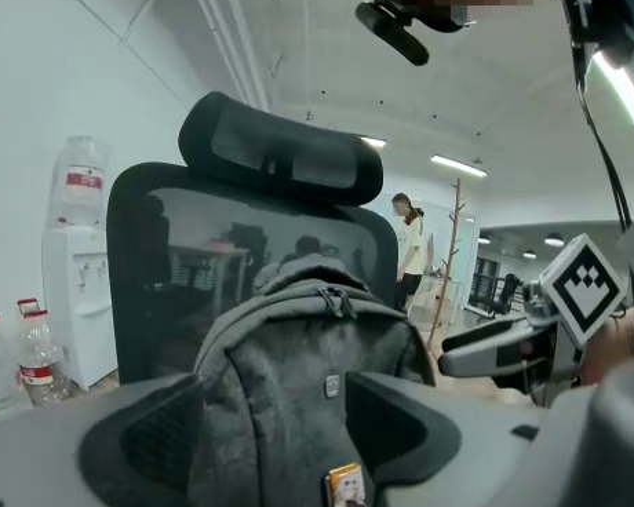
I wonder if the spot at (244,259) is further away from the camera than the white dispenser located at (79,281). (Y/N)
N

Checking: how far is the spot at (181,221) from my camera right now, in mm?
Approx. 244 mm

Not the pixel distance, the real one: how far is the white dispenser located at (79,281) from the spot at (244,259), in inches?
Approx. 38.5 in

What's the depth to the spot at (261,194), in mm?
Approx. 322 mm

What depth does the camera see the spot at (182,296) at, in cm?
Approx. 23.5 cm

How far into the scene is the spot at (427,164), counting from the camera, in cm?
Approx. 432.6 cm

